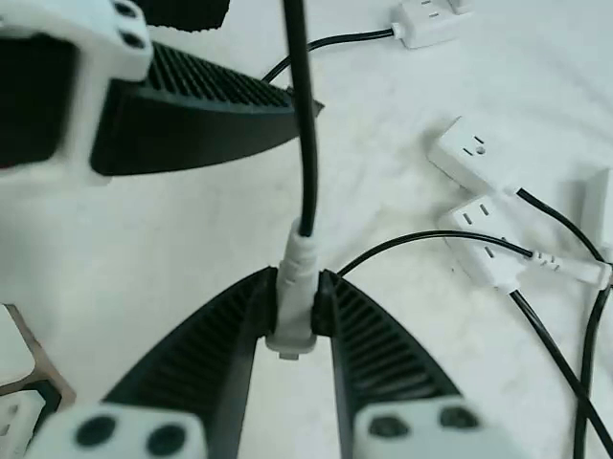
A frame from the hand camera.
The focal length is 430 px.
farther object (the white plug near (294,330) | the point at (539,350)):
point at (539,350)
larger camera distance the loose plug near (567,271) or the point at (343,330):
loose plug near (567,271)
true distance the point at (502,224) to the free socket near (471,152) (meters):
0.049
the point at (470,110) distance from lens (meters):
0.300
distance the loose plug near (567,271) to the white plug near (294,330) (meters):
0.205
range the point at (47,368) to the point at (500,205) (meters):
0.276
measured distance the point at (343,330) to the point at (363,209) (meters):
0.168
